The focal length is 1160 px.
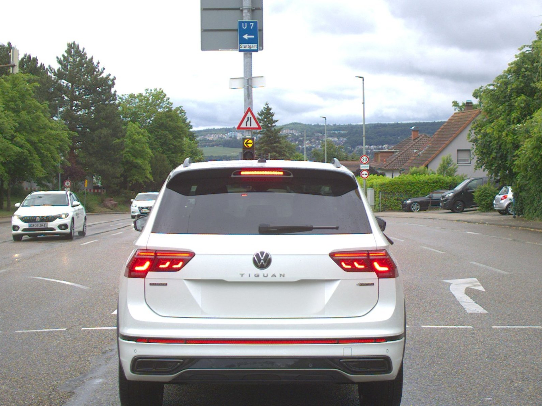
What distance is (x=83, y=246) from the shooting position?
29.5m

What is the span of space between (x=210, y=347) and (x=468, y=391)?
8.67ft

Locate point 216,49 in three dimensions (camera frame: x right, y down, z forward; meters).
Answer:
(-1.75, -4.86, 37.09)

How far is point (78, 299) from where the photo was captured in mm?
15364

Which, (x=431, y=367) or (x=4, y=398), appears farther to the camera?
(x=431, y=367)

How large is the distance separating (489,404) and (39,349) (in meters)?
4.54

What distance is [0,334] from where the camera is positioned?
478 inches

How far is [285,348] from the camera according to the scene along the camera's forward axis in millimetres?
6657

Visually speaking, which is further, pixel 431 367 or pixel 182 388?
pixel 431 367

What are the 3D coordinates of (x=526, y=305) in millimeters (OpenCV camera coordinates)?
(3243, 1292, 14721)

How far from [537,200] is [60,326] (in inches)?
1503

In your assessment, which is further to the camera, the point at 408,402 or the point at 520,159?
the point at 520,159

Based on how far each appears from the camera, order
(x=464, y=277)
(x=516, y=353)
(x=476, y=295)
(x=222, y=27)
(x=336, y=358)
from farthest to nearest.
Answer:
(x=222, y=27) → (x=464, y=277) → (x=476, y=295) → (x=516, y=353) → (x=336, y=358)

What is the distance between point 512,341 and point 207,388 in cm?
530

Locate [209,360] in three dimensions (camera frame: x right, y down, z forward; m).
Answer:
(-0.35, 0.90, 6.66)

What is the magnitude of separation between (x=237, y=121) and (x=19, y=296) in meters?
21.4

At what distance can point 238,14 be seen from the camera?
37.0m

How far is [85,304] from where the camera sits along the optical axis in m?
14.8

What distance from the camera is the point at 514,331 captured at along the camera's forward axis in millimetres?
12066

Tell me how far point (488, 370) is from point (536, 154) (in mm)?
35054

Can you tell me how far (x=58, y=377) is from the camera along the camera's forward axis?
9.24 m

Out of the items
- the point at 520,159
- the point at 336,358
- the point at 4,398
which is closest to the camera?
the point at 336,358

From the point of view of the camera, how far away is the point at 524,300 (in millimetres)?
15223
